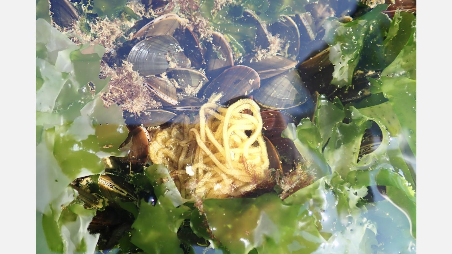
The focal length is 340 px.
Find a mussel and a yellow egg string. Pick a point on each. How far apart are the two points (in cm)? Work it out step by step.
Mussel: at (157, 55), depth ≈ 27.2 cm
Yellow egg string: at (214, 150), depth ≈ 26.8 cm
Gap in the image plane ≈ 9.0 cm
Depth gap = 27.2 - 26.8 = 0.4 cm
Total distance = √(gap in the image plane² + depth gap²) = √(9.0² + 0.4²) = 9.0 cm
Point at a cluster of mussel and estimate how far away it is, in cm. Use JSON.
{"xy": [222, 78], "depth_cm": 27.1}
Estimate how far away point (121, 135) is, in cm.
27.6
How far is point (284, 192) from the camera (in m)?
0.267
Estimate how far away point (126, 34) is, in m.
0.272
